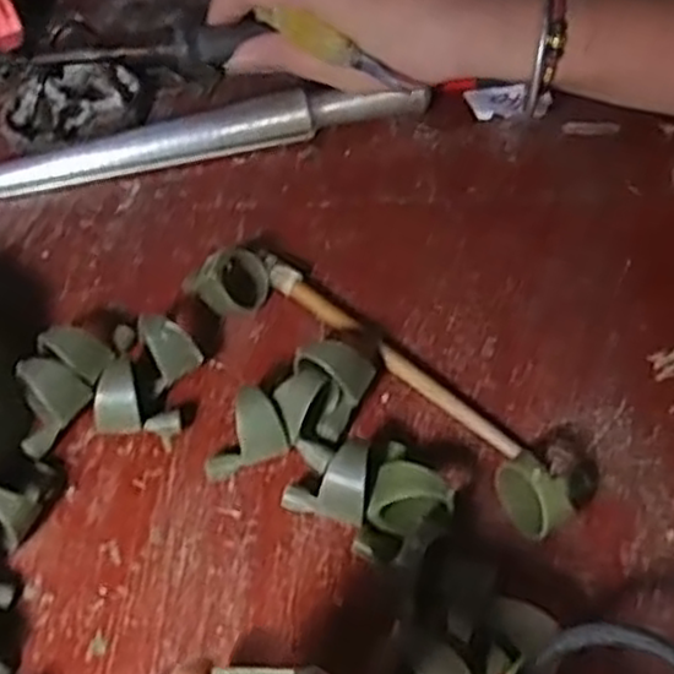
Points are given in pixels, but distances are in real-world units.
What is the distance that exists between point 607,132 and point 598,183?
3.4cm

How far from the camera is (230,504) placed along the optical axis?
11.69 inches

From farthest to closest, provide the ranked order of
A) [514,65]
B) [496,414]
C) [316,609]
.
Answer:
[514,65] > [496,414] > [316,609]

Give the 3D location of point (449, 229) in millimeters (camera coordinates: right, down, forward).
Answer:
(47, -45, 361)

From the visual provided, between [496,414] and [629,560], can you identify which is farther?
[496,414]

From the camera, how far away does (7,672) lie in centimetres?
26.4

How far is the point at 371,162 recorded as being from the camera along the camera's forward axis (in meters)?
0.390

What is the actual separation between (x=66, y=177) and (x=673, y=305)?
0.876 ft

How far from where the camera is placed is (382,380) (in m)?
0.321

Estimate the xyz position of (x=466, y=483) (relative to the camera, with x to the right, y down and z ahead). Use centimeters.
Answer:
(4.4, 4.8, 29.7)

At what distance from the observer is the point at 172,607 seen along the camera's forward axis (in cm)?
27.8

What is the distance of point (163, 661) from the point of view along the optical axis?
10.56 inches

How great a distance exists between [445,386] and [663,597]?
3.80 inches

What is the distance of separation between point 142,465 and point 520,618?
0.136 m

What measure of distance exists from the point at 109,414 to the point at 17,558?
0.053 m

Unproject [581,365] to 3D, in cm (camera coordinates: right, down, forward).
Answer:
(9.1, 1.0, 32.4)

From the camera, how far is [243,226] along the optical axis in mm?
372

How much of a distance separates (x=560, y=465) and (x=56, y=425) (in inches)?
6.83

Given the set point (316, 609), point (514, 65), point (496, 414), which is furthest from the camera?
point (514, 65)

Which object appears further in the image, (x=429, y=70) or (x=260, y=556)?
(x=429, y=70)

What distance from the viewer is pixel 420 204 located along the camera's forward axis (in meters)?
0.377

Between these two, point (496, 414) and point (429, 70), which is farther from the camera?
point (429, 70)

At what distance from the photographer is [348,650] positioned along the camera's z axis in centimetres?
27.0
